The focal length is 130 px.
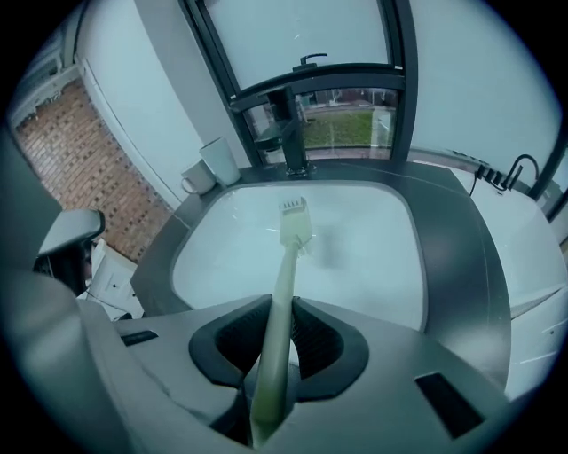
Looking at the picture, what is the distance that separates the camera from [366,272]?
0.22 m

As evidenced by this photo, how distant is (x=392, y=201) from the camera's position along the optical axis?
28.2 centimetres

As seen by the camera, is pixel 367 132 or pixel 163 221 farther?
pixel 163 221

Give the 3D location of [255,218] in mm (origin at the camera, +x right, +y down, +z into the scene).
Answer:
(-80, -24, 395)

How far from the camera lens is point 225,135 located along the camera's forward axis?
3.101ft

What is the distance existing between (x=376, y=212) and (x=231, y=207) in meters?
0.44

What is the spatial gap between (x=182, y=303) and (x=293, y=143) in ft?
1.68

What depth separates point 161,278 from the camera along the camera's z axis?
32.2 centimetres

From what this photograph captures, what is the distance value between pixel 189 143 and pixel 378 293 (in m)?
1.30

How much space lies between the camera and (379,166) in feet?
1.17

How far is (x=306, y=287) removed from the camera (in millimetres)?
197

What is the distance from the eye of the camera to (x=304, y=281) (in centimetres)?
20.5

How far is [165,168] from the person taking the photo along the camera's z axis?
1181mm

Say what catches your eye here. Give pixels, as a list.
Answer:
- tap (289, 132)
- brush (286, 258)
- sink (354, 258)

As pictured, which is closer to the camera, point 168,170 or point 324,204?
point 324,204

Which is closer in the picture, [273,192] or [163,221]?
[273,192]

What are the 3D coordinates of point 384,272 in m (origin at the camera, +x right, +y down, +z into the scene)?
(0.192, 0.086, 0.210)

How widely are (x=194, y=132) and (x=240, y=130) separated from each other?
0.44 m
